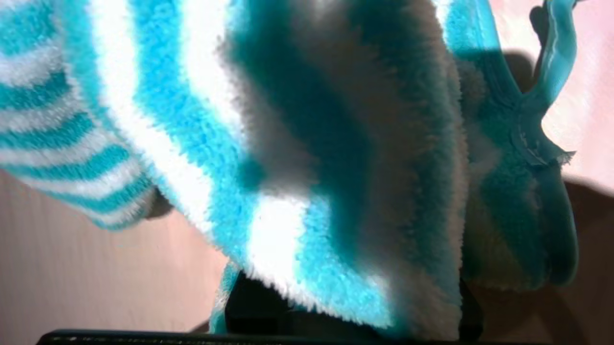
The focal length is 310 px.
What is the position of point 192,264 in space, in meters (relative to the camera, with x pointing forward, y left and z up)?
(0.151, 0.056, -0.043)

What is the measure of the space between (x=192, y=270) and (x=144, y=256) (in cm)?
2.9

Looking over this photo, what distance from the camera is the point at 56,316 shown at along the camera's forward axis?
20.1 cm

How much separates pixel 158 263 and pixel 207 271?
0.098 ft

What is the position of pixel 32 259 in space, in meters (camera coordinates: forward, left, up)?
(0.192, 0.171, -0.052)

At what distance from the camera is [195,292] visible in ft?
0.509

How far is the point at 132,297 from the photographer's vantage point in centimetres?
17.2

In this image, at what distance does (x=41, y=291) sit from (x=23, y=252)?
0.090ft

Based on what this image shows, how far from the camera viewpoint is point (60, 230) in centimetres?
17.7

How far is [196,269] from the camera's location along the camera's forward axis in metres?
0.151

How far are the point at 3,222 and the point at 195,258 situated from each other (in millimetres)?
141

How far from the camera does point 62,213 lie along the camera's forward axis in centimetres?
17.2

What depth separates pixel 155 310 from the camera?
16.8cm

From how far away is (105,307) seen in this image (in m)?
0.182

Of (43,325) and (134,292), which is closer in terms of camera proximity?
(134,292)
